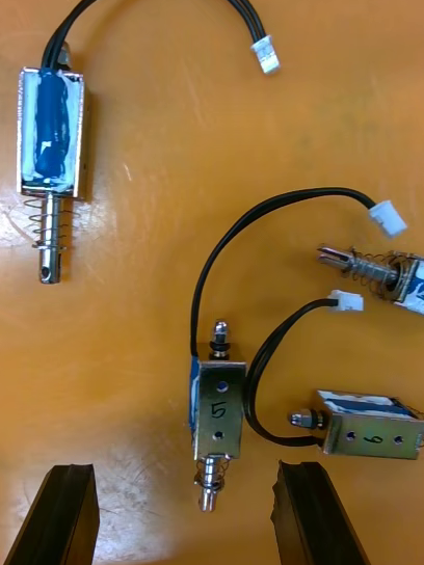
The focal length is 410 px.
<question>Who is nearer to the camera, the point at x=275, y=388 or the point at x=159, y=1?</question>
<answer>The point at x=159, y=1.</answer>
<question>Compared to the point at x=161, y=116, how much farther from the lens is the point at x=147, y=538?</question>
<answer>0.021m.</answer>
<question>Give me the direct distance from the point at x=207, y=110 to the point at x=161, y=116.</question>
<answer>0.013m.</answer>
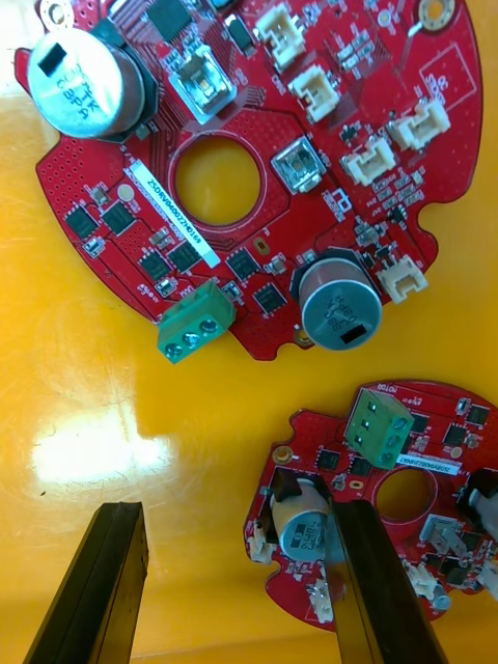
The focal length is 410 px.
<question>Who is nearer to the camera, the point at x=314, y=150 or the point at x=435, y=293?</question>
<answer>The point at x=314, y=150.</answer>
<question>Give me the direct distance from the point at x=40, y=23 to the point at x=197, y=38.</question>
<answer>0.032m.</answer>
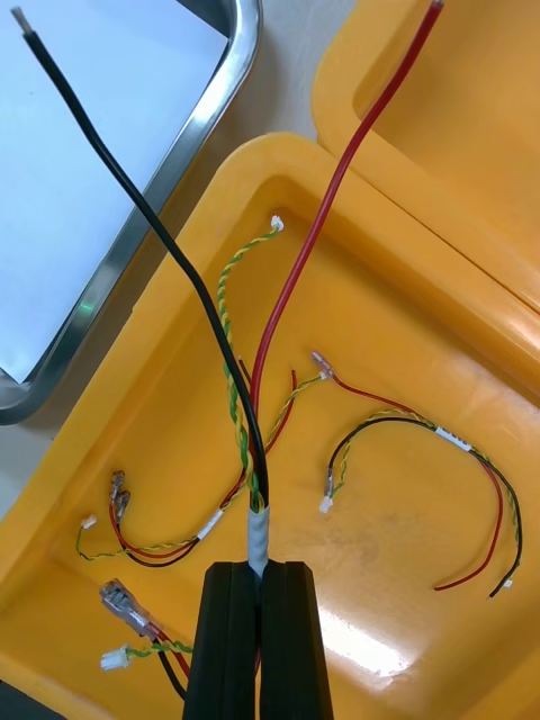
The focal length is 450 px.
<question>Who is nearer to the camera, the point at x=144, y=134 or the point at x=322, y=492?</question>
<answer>The point at x=144, y=134.</answer>
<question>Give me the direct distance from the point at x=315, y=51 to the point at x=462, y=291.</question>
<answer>0.142m.</answer>
